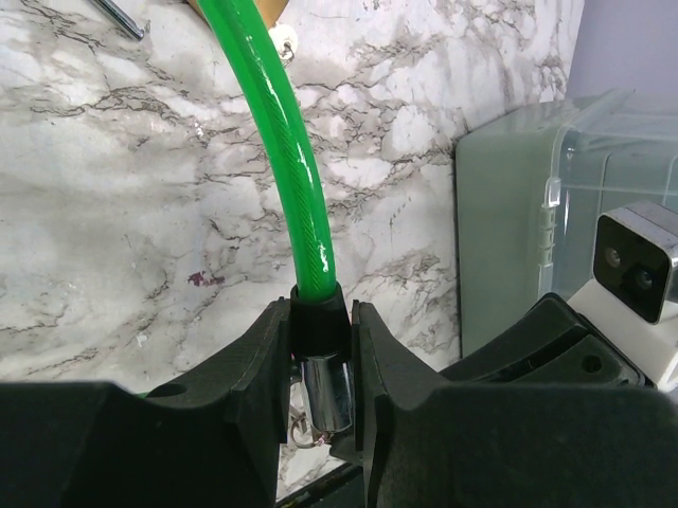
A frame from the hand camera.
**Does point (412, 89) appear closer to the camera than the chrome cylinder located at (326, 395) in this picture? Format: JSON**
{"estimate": false}

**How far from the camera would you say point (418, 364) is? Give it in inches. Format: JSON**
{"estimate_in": 3.5}

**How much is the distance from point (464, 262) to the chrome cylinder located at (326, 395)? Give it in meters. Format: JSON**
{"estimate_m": 0.378}

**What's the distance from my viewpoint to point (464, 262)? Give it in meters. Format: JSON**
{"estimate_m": 0.490}

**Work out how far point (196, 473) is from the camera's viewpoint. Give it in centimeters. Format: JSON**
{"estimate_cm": 5.8}

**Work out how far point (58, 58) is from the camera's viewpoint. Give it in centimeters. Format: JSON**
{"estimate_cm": 18.5}

